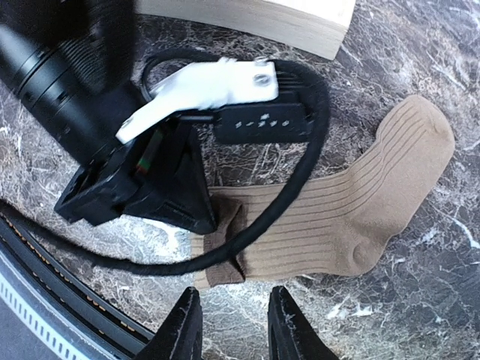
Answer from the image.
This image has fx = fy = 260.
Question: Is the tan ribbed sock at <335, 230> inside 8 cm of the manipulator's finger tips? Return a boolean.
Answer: false

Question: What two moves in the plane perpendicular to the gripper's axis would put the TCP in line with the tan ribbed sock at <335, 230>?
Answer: right: 8.1 cm, down: 3.1 cm

